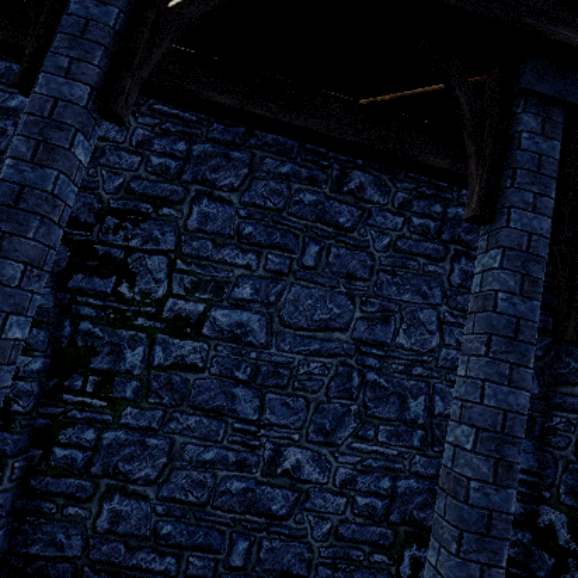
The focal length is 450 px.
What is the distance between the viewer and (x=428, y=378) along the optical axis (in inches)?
227

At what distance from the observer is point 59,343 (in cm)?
527

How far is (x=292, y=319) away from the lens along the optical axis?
5.65 meters

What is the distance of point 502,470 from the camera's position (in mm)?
2890

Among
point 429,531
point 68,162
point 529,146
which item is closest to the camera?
point 68,162

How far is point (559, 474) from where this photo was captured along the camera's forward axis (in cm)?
541

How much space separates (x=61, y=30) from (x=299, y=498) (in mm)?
5123

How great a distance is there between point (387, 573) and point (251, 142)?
5.53 metres

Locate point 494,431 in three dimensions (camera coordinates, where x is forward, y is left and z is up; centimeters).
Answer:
(291, -131, -90)

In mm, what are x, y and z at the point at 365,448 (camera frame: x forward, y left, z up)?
(5558, -928, -1919)

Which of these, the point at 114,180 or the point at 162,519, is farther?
the point at 114,180

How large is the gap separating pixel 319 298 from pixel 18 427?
3644 millimetres

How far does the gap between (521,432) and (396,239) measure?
3415mm

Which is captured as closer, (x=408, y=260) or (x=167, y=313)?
(x=167, y=313)

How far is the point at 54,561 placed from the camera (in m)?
4.99

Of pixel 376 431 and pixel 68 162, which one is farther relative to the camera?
pixel 376 431

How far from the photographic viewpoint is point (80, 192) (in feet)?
18.1

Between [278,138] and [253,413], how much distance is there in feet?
11.7

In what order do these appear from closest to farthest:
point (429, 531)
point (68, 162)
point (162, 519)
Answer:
point (68, 162) → point (162, 519) → point (429, 531)

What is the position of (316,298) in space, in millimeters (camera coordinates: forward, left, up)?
(5719, -347, -102)

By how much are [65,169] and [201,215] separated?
9.39 feet

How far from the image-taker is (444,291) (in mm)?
5948

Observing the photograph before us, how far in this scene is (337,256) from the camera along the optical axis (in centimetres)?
583
